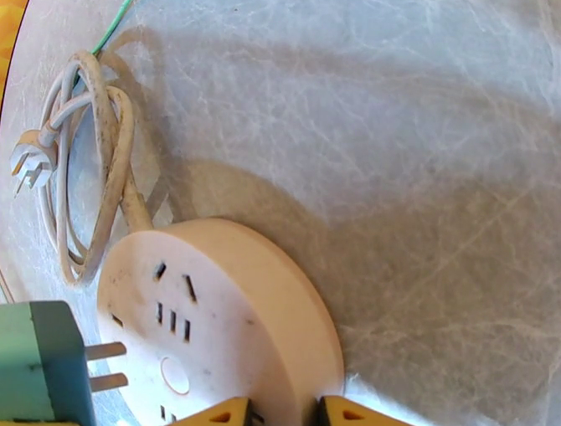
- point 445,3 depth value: 2.9 inches
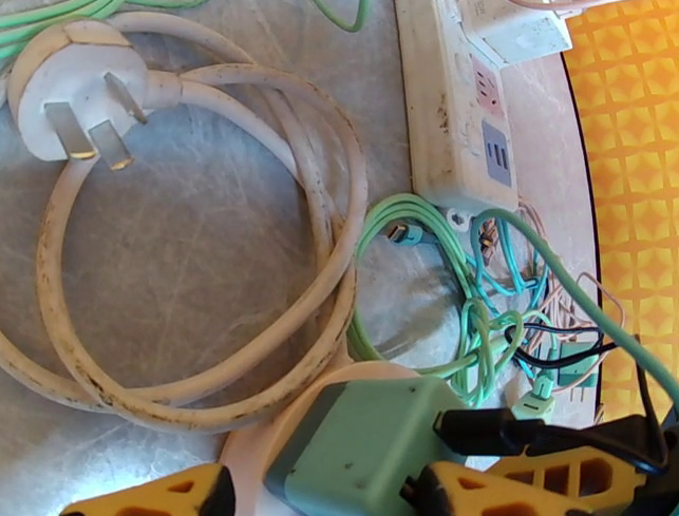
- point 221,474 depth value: 3.2 inches
